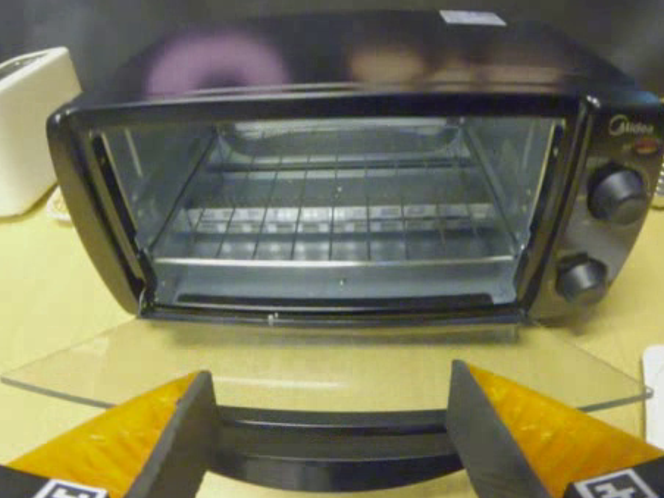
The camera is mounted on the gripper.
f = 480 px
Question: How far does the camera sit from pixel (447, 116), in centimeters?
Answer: I'd estimate 21.3 centimeters.

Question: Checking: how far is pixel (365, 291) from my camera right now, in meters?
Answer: Maybe 0.319 meters.

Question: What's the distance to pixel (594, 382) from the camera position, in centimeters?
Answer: Roughly 28.6 centimeters.

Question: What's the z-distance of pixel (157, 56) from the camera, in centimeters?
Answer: Roughly 29.0 centimeters.

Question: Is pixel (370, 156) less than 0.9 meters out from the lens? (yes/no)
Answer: yes

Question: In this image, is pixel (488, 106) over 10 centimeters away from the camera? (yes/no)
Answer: yes

